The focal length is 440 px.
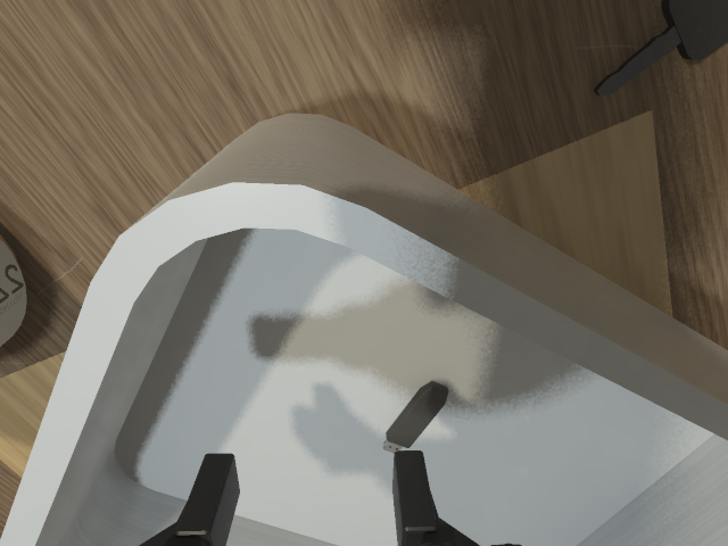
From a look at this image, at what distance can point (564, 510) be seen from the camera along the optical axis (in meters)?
0.240

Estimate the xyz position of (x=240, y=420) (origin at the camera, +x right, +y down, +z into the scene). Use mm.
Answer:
(-56, 67, 198)

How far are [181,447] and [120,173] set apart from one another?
0.420 feet

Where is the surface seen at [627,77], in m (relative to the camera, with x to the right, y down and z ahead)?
(0.085, -0.063, 0.141)

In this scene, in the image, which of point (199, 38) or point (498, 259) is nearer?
point (498, 259)

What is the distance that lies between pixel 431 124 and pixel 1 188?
149mm

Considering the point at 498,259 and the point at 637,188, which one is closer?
the point at 498,259

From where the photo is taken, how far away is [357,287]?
0.558 ft

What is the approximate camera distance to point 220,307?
0.171 m

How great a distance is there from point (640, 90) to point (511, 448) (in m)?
0.165

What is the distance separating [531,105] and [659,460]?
0.198 metres

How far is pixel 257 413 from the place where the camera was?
19.7 centimetres

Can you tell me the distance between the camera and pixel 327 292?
17.0 centimetres

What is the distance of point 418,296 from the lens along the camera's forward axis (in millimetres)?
173

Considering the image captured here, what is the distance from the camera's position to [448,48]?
0.137 m

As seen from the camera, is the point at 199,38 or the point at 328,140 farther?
the point at 199,38

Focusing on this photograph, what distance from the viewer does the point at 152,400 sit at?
190 millimetres
